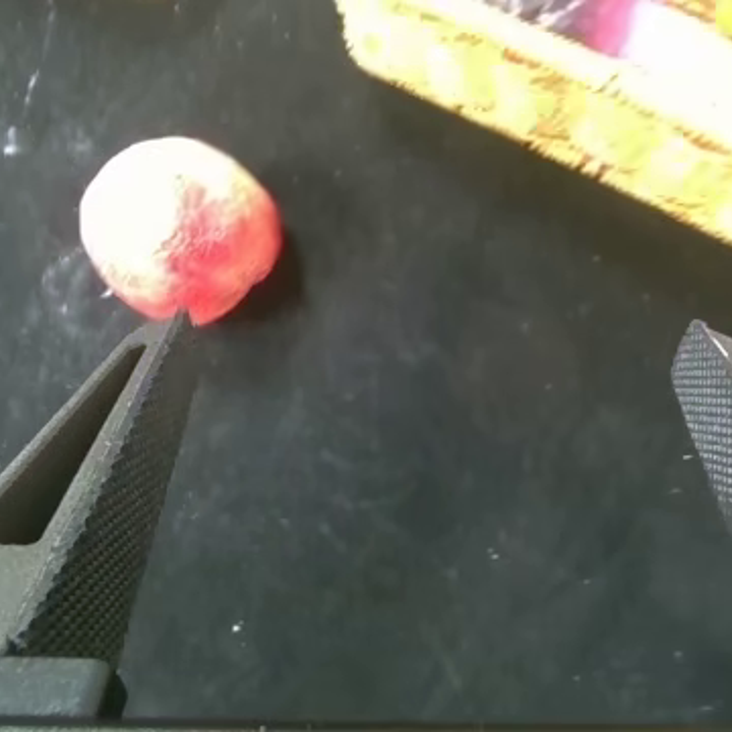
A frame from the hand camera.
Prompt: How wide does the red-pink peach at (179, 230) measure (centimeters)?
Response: 6.9 cm

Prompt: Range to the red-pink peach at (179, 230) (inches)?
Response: 8.8 in

